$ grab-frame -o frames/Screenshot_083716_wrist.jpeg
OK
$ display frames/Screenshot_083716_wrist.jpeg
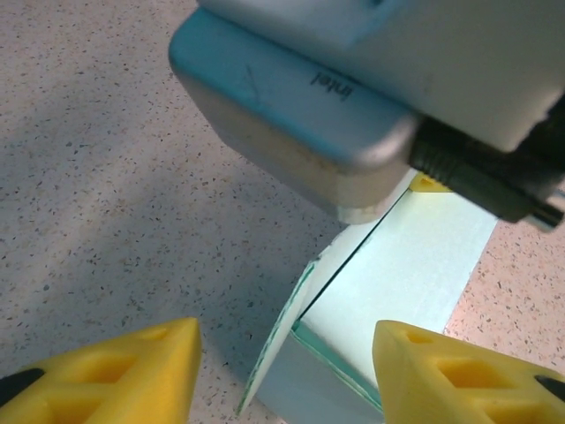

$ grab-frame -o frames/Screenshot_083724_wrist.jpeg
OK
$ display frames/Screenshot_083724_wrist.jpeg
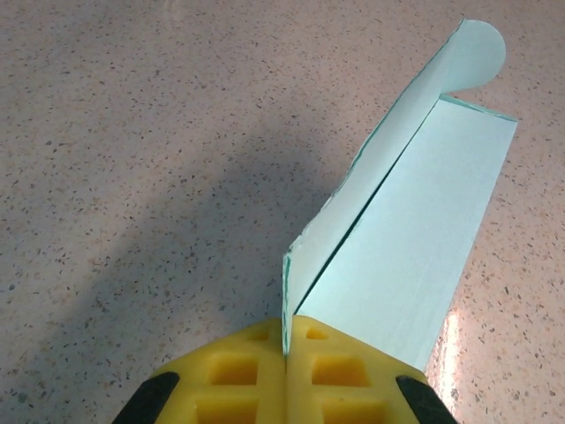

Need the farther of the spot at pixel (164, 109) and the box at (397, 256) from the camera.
the spot at pixel (164, 109)
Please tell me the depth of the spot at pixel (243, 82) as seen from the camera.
312mm
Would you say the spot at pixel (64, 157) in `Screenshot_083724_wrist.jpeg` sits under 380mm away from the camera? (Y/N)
Y
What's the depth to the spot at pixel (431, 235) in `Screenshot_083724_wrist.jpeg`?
124mm
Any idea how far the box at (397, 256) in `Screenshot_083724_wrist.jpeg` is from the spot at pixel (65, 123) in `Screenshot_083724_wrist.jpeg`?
269mm
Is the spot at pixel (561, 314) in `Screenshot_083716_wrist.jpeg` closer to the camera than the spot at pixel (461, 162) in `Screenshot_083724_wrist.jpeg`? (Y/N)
N
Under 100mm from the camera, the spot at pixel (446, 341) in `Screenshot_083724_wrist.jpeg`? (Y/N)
N
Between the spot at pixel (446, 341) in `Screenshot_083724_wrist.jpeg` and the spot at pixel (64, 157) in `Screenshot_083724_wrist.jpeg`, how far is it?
294mm
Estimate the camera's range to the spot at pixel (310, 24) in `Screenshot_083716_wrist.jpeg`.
41mm
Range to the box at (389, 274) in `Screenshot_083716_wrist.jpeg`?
123mm
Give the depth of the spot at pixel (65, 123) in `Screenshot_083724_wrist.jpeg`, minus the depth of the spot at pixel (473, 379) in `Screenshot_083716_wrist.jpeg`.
195mm
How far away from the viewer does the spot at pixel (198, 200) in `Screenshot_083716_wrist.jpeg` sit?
255mm
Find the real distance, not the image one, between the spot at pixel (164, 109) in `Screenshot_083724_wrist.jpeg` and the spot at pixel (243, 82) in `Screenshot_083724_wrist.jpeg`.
75mm
